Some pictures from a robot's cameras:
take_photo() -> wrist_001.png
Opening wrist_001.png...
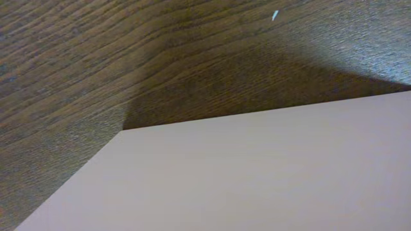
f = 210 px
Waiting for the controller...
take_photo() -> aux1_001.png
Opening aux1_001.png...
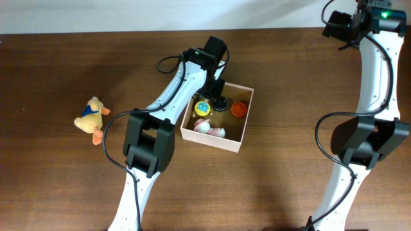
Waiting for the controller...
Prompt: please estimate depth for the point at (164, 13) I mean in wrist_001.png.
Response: 11.3 cm

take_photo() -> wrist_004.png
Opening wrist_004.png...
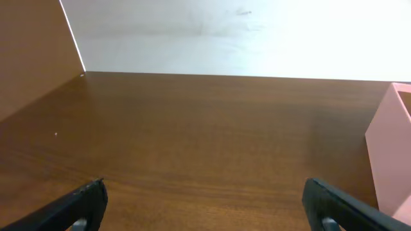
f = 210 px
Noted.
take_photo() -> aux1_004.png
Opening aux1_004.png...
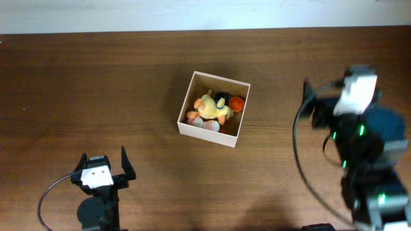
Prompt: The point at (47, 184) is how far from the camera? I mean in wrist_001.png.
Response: 13.7 cm

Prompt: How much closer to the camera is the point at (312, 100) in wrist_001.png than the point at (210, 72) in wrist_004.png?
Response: 50.1 cm

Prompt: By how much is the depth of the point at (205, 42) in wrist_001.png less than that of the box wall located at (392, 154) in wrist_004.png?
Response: 13.9 cm

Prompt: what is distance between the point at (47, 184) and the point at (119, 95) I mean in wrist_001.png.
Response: 8.0 cm

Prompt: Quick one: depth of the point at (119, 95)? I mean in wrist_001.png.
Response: 12.4 cm

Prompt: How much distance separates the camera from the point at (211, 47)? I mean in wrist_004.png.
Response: 58.9 cm

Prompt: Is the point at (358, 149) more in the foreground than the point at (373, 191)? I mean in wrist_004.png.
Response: nope

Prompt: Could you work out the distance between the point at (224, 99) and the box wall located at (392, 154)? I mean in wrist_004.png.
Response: 32.5 cm

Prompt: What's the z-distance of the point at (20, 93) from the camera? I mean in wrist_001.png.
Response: 12.2 cm

